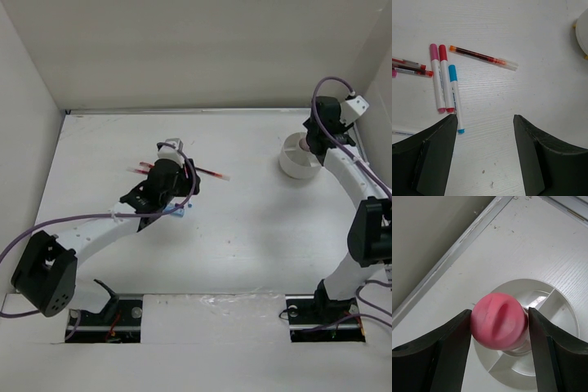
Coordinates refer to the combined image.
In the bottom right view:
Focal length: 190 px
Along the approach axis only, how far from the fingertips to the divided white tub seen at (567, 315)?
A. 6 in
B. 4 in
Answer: B. 4 in
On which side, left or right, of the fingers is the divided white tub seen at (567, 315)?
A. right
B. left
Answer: A. right
